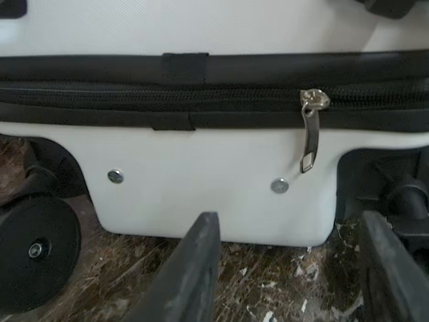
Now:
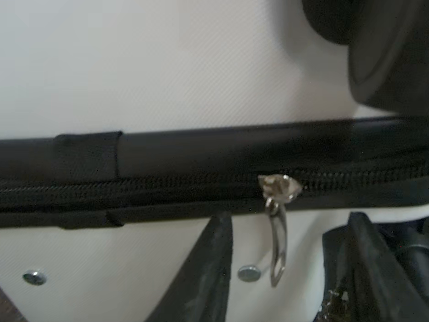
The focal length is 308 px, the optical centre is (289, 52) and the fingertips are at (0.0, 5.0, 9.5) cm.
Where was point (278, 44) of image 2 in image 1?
out of view
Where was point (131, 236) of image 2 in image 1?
[197, 142]
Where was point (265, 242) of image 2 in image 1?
[296, 153]
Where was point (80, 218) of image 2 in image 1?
[168, 118]
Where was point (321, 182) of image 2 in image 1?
[343, 97]
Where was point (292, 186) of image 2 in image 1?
[324, 98]
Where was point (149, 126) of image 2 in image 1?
[225, 50]
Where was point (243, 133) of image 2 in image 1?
[289, 58]
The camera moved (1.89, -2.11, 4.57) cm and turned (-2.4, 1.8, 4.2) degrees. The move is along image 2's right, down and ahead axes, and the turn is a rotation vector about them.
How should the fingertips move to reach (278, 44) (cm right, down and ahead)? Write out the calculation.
Same point in image 1: out of view, so can't triangulate
Depth by eye ≈ 9.0 cm
Right of the camera = (x - centre x) * depth / focal length = (278 - 289) * 9.0 / 308 = -0.3 cm
Down from the camera = (y - centre y) * depth / focal length = (44 - 52) * 9.0 / 308 = -0.2 cm
Offset = (right, down, depth) - fingertips = (-0.3, -0.2, 9.0) - (0.0, 5.0, 9.5) = (-0.3, -5.2, -0.5) cm
Between the fingers? no
